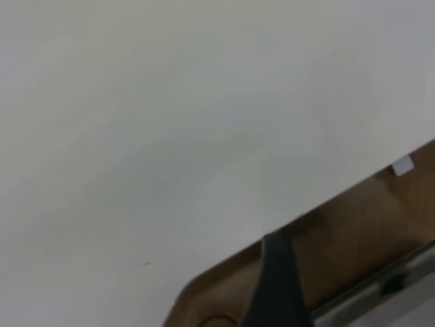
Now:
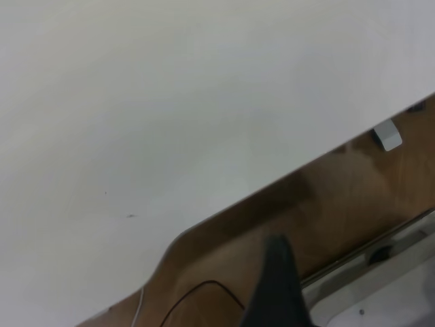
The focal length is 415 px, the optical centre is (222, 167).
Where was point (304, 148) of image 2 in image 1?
[314, 193]
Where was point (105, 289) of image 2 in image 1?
out of view
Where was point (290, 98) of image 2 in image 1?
[298, 142]
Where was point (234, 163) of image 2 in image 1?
[244, 209]
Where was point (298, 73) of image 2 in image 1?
[305, 116]
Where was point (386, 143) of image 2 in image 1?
[397, 168]
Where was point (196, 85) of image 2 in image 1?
[204, 130]
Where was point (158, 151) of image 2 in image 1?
[166, 198]
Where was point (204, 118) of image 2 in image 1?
[213, 163]
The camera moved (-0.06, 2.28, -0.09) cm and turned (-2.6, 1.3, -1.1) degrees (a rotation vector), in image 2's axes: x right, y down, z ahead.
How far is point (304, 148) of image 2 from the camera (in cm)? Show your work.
In image 1: (314, 193)
Lens distortion: small
Without the rotation = (314, 193) rotated by (2.6, -1.3, 1.1) degrees = (304, 176)
Shift in y = 176 - 148 = 28 px
Pixels from centre = 176 - 167 = 9 px
Depth = (focal length · move down - pixels from centre · move ahead) / shift = (415 · 2.28 - 9 · (-0.09)) / 28 = (946.2 - (-0.81)) / 28 = 947.01 / 28 = 33.8 cm
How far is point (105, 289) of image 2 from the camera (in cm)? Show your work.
In image 1: out of view, so can't triangulate
Estimated depth ≈ 31.5 cm
